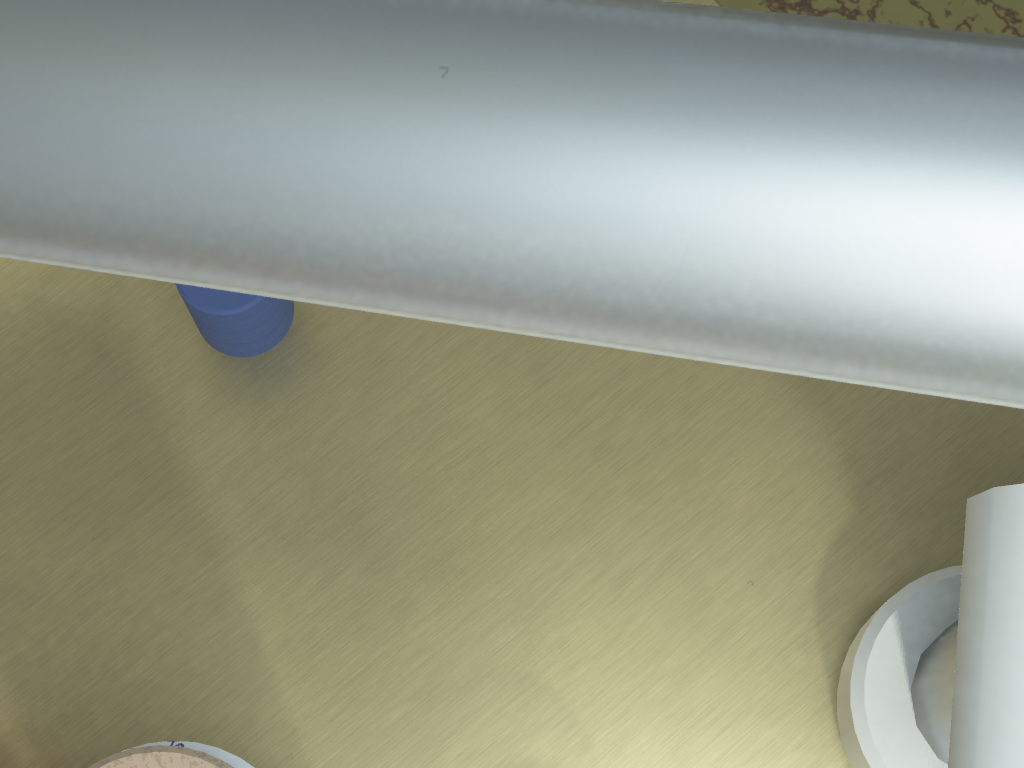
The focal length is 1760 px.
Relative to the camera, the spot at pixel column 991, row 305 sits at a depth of 24.9 centimetres.
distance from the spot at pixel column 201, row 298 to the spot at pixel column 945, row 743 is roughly 29.7 centimetres
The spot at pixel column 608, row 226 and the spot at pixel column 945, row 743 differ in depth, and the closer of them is the spot at pixel column 608, row 226.
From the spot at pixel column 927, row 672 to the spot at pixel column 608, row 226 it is 35.9 centimetres.
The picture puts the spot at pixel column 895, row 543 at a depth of 64.9 centimetres.
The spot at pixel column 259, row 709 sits 63.1 centimetres from the camera.
